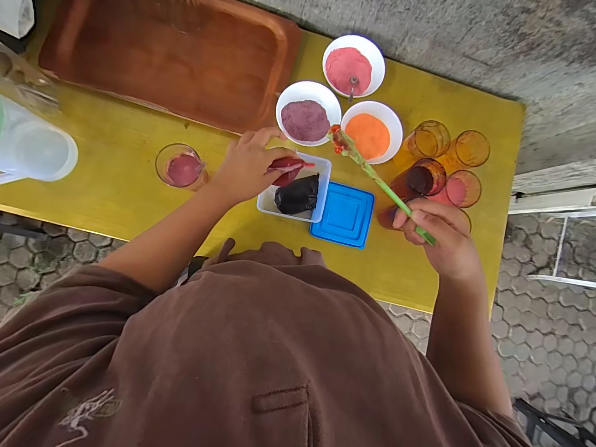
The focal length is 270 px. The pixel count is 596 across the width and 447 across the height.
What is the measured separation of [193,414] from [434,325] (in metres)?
0.337

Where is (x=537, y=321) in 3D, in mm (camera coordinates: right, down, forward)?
(1376, 561, 1557)

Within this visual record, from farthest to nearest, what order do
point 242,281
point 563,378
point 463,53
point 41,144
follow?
point 563,378 > point 463,53 > point 41,144 > point 242,281

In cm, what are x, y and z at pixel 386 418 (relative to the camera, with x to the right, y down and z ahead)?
(6.0, 13.2, 18.4)

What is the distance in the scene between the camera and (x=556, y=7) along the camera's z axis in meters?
0.486

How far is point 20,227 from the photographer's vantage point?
1.224 m

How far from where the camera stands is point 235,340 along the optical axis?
0.196m

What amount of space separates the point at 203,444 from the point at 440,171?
582mm

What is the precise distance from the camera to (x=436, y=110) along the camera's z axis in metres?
0.697

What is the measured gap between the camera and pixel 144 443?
14.4cm

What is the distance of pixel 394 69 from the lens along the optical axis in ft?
2.311

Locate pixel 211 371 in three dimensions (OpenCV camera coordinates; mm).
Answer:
(-57, 97, 179)

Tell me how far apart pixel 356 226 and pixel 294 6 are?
0.528 m

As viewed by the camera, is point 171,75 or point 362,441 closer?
point 362,441

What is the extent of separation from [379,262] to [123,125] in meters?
0.664

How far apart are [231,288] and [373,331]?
0.432 ft

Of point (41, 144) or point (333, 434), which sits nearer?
point (333, 434)

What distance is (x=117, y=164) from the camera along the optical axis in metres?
0.600

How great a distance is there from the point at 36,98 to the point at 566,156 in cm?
137.7

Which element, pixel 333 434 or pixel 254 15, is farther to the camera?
pixel 254 15

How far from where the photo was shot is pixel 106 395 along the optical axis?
17.6 cm

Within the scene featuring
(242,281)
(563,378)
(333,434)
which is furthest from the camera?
(563,378)

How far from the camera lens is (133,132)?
0.606 m
